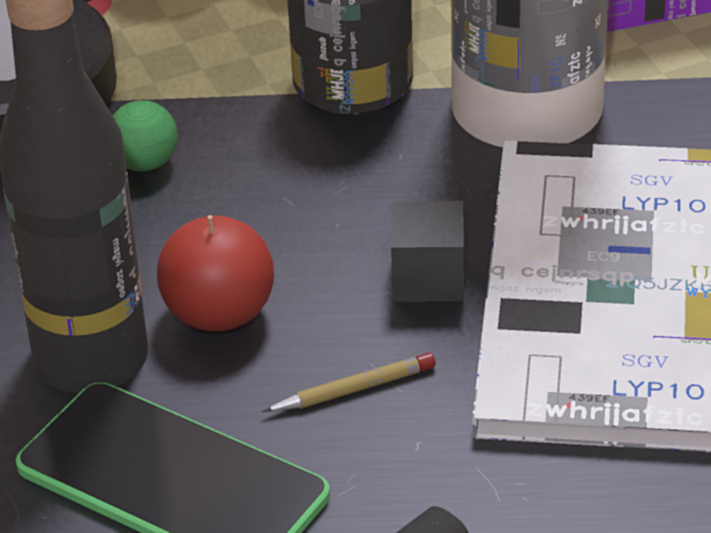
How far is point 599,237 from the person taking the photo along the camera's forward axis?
1256mm

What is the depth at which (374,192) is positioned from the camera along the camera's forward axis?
1.314 metres

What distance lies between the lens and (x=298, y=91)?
1375 millimetres

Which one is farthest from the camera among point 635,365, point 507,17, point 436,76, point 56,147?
point 436,76

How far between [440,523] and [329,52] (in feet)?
1.145

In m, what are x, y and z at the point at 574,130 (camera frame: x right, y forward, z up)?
(0.124, 1.338, 0.077)

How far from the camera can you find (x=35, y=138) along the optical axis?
1102 millimetres

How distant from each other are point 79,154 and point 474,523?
256 millimetres

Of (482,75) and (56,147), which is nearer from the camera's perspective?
(56,147)

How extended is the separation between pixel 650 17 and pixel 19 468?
50.4 cm

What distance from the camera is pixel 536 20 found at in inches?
50.40

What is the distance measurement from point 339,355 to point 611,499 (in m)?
0.169

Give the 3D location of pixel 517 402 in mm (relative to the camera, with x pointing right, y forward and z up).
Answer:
(80, 1162, -67)

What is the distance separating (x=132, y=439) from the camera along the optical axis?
3.808 feet

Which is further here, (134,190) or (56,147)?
(134,190)

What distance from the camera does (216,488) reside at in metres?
1.133

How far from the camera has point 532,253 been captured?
49.12 inches
